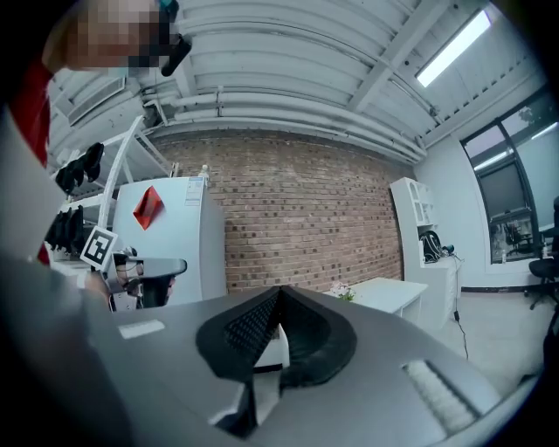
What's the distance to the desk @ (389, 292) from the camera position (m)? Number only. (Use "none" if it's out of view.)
0.79

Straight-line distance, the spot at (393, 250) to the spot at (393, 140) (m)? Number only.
1.59

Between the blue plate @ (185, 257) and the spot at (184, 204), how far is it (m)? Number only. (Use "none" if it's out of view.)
none

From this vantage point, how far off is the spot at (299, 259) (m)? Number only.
1.13

